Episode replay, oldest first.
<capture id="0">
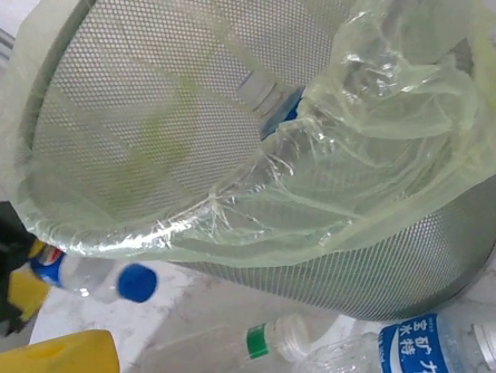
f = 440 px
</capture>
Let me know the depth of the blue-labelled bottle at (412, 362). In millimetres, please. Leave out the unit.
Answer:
300
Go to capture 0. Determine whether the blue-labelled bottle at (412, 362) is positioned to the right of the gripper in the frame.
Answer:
Yes
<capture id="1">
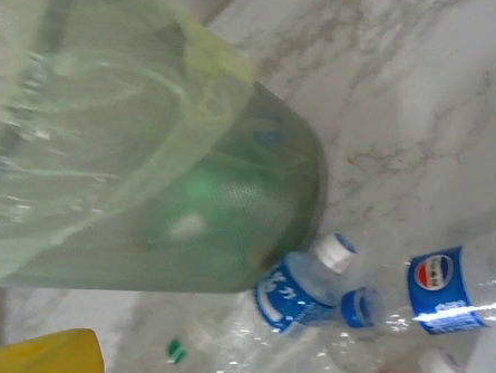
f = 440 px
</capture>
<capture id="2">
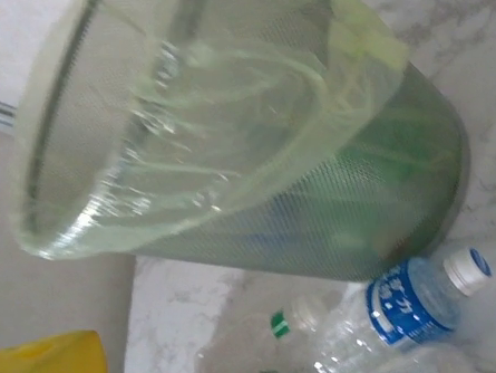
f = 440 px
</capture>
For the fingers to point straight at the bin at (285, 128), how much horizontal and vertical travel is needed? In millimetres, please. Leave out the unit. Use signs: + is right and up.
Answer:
[-13, 5]
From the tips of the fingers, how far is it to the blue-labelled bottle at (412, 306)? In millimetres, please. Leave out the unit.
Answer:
240
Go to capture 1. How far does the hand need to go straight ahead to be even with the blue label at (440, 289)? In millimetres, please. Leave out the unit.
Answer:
165
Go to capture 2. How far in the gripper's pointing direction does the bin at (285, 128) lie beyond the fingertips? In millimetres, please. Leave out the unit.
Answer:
146
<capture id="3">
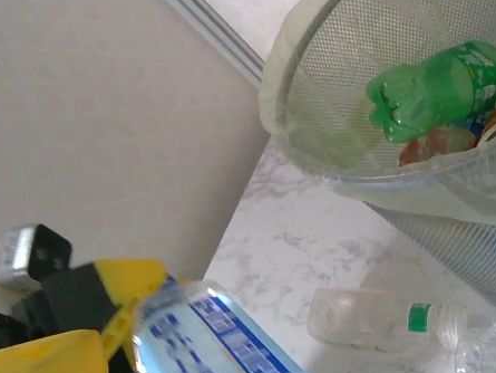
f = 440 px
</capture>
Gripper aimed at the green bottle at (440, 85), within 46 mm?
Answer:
No
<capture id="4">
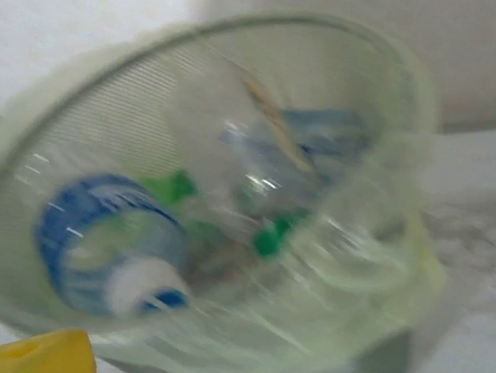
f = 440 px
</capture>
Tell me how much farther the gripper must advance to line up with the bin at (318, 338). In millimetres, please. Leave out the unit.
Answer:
83
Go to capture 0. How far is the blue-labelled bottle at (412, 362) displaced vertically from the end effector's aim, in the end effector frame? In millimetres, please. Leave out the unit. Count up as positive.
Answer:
-163
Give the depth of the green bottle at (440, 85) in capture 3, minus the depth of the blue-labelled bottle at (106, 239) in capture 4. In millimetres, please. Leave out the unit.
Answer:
147
